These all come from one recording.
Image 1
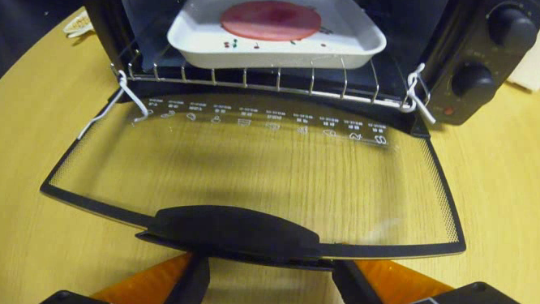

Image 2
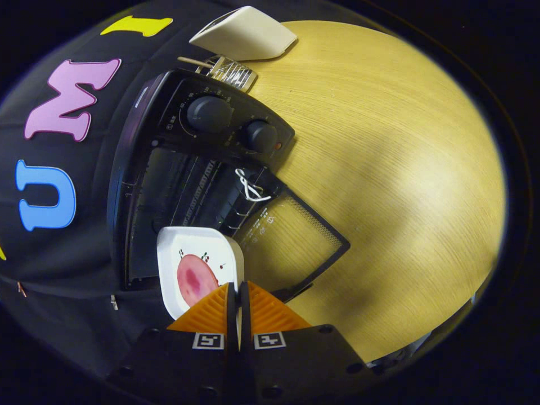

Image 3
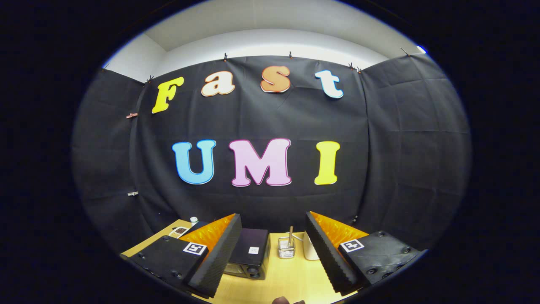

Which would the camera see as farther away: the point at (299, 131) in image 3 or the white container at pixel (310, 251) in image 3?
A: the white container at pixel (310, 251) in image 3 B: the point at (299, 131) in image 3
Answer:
B
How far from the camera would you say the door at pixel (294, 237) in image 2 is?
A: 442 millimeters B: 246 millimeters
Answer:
B
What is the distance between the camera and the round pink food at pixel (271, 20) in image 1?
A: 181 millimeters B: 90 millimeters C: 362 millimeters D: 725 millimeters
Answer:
A
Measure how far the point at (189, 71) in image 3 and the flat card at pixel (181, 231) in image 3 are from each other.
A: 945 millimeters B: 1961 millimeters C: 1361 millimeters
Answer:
C
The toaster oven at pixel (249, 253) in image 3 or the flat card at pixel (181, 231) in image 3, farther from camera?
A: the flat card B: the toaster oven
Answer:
A
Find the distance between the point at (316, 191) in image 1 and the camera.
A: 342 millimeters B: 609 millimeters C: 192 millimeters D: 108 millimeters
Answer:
C
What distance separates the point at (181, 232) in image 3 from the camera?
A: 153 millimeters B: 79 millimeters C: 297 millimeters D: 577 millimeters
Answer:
D
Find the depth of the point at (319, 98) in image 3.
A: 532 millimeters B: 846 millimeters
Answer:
B
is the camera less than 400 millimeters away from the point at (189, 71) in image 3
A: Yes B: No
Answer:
B
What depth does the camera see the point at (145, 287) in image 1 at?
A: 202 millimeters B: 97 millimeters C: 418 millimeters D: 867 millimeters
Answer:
B
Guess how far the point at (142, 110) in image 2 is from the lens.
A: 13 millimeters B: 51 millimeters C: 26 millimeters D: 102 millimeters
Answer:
D
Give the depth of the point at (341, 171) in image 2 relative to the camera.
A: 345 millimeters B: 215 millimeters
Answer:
B
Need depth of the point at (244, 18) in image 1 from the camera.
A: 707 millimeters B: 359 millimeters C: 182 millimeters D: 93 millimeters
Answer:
C
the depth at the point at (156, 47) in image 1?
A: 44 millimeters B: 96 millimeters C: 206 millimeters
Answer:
C
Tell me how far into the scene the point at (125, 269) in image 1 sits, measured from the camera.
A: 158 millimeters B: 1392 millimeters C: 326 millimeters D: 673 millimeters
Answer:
A
